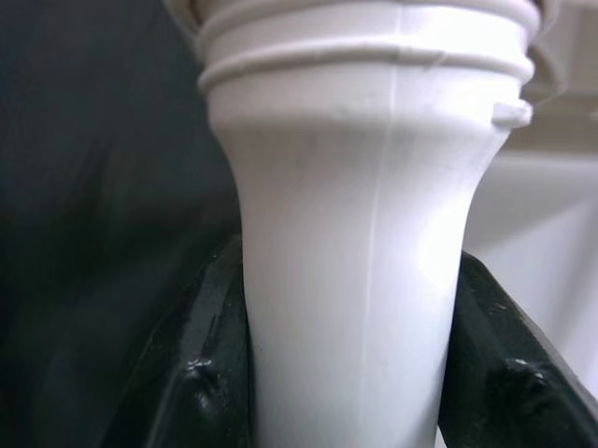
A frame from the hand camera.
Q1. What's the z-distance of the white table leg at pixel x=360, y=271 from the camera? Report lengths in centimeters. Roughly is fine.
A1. 6 cm.

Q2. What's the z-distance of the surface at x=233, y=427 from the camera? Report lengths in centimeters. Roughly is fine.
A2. 6 cm.

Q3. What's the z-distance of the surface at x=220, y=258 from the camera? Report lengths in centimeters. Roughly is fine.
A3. 8 cm.

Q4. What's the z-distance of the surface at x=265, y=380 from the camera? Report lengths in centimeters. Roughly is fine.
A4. 7 cm.

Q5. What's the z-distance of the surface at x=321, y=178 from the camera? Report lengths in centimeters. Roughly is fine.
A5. 5 cm.

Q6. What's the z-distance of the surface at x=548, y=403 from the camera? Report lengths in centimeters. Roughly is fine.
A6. 5 cm.

